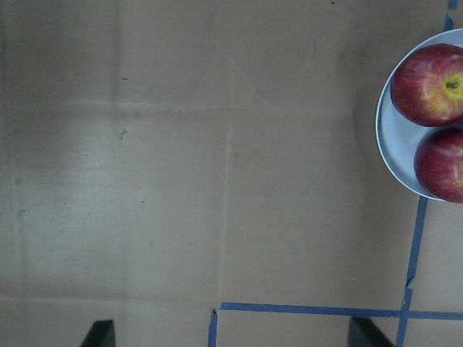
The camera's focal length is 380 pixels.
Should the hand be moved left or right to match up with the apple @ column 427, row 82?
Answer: I'd say right.
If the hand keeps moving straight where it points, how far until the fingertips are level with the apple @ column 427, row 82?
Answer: 21.1 cm forward.
